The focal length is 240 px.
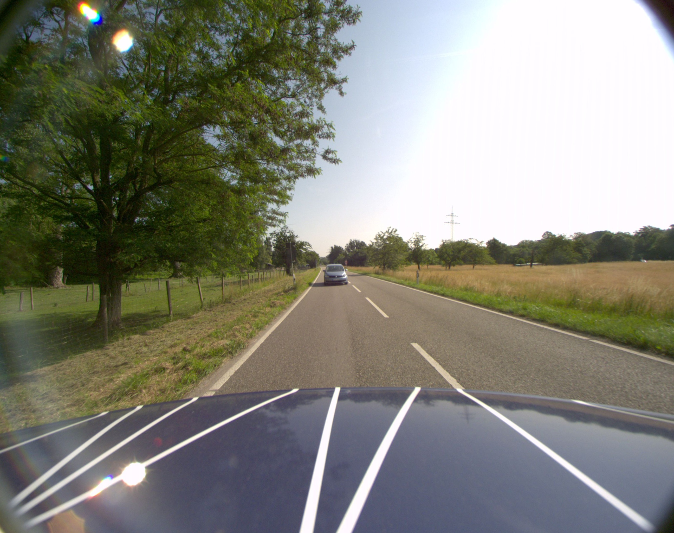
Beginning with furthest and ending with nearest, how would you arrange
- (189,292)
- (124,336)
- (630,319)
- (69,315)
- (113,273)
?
(189,292)
(69,315)
(113,273)
(124,336)
(630,319)

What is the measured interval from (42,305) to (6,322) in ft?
33.1

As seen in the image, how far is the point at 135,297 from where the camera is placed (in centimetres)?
2227

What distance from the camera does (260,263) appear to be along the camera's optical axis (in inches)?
3133

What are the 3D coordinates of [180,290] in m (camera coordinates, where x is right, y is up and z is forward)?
(-18.45, -2.55, 27.71)

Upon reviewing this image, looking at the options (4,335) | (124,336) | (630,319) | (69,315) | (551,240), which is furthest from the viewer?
(551,240)

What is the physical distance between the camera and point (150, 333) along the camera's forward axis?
7.68 metres

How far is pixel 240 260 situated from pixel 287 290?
3.61 m

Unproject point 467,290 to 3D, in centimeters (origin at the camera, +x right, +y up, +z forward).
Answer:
(632, -103, 1160)

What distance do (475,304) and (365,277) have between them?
55.3 ft

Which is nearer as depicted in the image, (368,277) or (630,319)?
(630,319)

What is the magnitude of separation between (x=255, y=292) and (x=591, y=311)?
17.0 metres

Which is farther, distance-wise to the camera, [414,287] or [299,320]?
[414,287]

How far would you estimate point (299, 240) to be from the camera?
3547 cm

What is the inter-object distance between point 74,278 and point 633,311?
19.1 metres

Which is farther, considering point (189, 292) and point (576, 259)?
point (576, 259)

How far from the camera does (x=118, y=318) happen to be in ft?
31.5

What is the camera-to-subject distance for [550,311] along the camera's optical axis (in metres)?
6.55

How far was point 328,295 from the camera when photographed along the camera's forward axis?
1250 cm

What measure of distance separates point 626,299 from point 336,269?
1643 cm

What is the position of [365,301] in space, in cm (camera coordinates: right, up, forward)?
(116, -136, 999)

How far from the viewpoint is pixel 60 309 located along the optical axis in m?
17.0

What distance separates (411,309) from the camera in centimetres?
805
